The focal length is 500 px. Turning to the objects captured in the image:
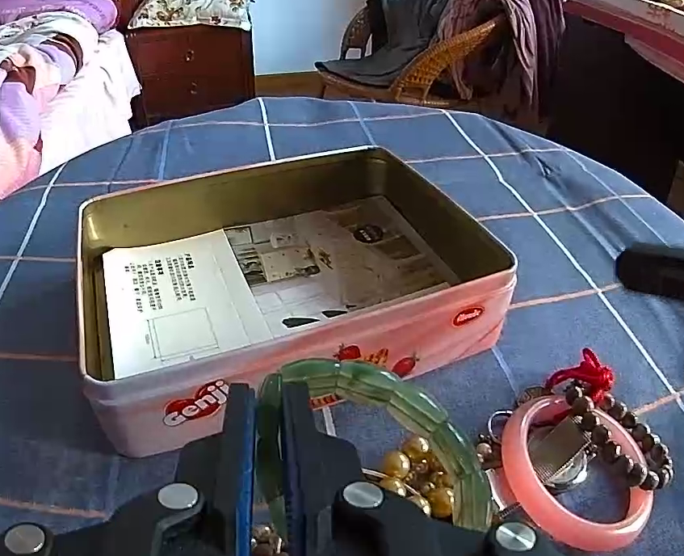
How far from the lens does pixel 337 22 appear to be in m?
2.261

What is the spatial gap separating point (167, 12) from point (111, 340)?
75.99 inches

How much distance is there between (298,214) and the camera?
32.7cm

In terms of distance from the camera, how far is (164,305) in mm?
252

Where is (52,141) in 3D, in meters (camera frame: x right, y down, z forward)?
(-0.578, -0.280, 0.858)

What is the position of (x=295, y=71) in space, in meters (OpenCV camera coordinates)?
(-0.208, -1.041, 2.358)

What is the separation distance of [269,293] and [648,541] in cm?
22.3

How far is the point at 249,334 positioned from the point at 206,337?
2.1 cm

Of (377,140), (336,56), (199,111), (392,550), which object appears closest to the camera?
(392,550)

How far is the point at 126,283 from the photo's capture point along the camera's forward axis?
261 millimetres

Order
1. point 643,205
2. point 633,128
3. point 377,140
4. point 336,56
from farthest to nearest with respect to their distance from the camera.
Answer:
point 336,56, point 633,128, point 377,140, point 643,205

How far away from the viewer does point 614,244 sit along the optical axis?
1.043ft

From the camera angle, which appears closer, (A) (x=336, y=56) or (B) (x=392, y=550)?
(B) (x=392, y=550)

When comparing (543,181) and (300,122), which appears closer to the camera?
(543,181)

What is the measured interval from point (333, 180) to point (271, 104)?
7.55 inches

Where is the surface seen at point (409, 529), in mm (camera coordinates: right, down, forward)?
(12, 40, 72)

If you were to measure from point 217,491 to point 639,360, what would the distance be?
0.242m

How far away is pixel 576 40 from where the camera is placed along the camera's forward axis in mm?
1305

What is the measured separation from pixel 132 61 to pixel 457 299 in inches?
79.69

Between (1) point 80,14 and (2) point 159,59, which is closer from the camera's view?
(1) point 80,14

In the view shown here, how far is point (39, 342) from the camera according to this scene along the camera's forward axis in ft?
0.720

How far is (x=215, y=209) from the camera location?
297 mm

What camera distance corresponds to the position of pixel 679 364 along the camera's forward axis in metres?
0.229
